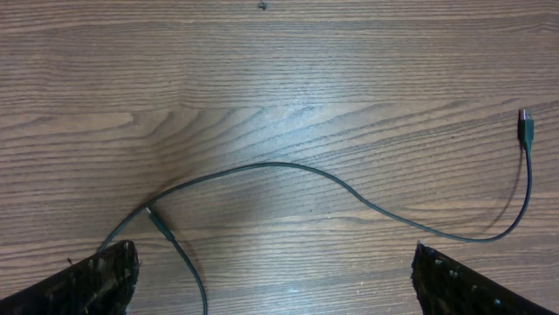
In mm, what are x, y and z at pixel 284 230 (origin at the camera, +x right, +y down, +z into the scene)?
(4, 79, 311)

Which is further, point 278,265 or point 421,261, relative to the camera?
point 278,265

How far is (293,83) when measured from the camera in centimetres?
30.7

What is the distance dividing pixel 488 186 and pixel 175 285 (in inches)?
14.99

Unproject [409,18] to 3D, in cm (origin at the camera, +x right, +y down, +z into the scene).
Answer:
(14.8, -15.9, 32.3)

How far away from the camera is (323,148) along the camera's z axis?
314 mm

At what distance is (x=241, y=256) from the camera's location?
305 mm

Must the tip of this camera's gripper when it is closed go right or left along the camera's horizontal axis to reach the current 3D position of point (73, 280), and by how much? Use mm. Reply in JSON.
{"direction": "left", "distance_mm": 47}

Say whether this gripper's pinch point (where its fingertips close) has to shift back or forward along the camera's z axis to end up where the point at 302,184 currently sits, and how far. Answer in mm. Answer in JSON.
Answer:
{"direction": "forward", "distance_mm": 217}

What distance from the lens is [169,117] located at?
291 millimetres

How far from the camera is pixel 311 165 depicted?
1.025 feet

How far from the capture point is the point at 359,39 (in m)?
0.315

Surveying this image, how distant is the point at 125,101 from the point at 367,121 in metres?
0.257

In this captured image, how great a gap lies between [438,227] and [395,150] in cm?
10.8

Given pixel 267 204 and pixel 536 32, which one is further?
pixel 536 32

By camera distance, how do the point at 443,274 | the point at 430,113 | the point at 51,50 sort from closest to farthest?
the point at 443,274 → the point at 51,50 → the point at 430,113

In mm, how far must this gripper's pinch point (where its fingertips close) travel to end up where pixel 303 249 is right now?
231

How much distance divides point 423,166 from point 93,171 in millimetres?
357

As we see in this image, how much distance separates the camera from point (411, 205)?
13.02 inches

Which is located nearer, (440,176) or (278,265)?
(278,265)

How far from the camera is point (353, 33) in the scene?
31.4cm

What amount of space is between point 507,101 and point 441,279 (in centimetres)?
36.6

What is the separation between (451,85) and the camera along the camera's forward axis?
0.332 m

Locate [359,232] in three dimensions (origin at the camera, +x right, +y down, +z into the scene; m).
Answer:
(0.090, 0.085, 0.323)

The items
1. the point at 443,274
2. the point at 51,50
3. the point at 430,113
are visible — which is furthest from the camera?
the point at 430,113

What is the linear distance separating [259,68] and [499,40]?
29.2cm

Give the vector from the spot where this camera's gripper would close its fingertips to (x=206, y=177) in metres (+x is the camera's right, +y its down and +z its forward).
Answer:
(-0.076, -0.014, 0.202)
